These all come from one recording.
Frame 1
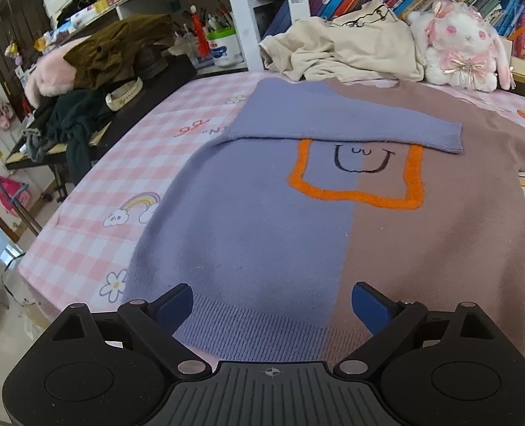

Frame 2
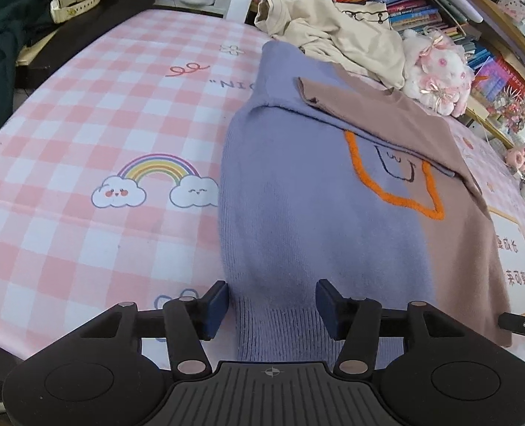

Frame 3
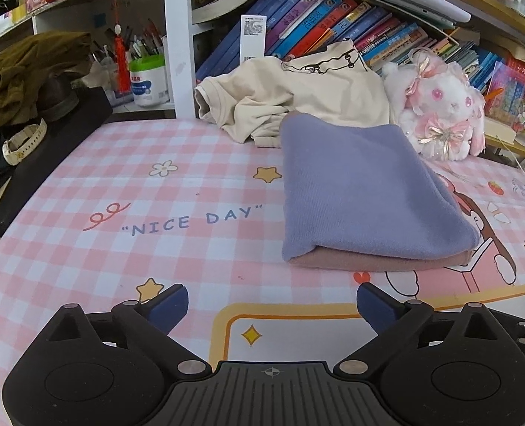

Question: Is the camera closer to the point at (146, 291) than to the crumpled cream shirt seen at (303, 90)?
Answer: Yes

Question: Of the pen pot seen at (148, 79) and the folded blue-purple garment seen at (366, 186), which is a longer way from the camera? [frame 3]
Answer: pen pot

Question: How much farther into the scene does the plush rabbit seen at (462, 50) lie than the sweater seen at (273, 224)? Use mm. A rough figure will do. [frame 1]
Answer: 85

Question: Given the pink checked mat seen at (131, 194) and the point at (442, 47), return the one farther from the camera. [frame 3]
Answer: point at (442, 47)

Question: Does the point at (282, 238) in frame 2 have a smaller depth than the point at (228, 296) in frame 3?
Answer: Yes

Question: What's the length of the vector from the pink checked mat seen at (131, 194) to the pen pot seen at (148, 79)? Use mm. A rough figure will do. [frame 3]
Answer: 301

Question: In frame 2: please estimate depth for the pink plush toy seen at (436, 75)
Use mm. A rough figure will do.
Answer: 438

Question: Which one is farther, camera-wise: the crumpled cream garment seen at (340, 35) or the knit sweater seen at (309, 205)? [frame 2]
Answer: crumpled cream garment

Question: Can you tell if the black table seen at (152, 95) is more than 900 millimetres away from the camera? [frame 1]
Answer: No

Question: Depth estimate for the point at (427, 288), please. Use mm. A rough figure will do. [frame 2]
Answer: 183

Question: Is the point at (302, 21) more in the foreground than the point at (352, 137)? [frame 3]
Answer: No

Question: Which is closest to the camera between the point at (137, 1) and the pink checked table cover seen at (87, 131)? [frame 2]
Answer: pink checked table cover seen at (87, 131)

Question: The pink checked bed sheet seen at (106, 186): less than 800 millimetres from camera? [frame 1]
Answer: Yes

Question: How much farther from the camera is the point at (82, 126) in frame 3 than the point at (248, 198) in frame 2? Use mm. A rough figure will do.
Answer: 224

